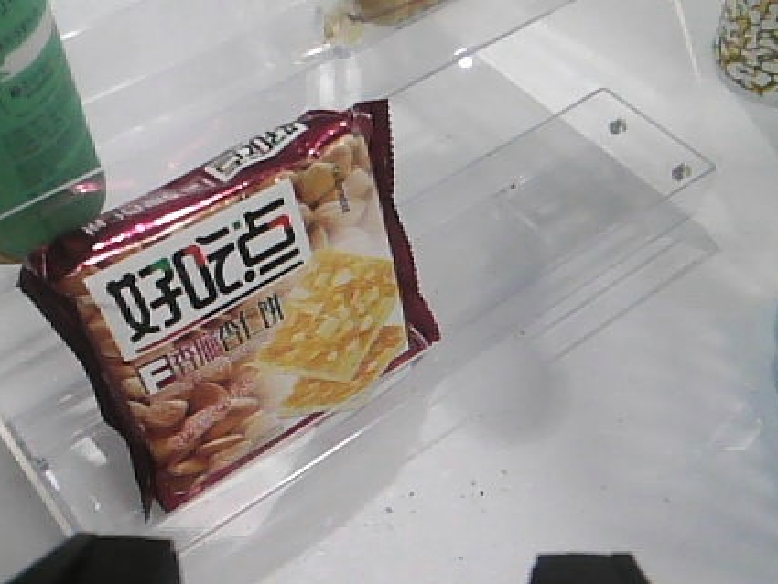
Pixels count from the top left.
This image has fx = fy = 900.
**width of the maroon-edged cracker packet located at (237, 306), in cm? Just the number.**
13.5

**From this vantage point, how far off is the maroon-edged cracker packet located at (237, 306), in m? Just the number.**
0.327

